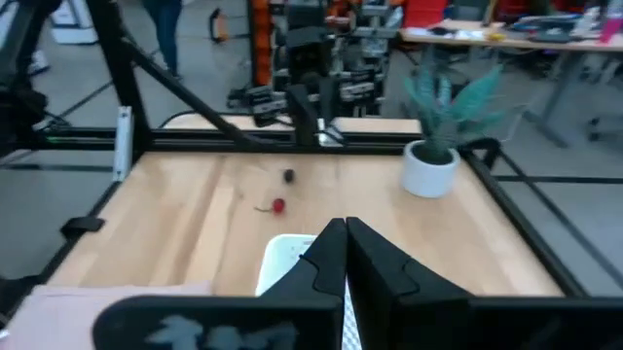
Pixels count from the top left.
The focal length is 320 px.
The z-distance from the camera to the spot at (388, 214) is twenty-three inches.
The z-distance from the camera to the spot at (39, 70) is one hundred forty-three inches.
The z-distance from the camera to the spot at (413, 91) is twenty-two inches.
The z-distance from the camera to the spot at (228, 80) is one hundred forty-one inches.
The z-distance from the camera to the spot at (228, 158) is twenty-eight inches.
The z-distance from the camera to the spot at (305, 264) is three inches.
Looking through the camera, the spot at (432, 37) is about ninety-three inches away.
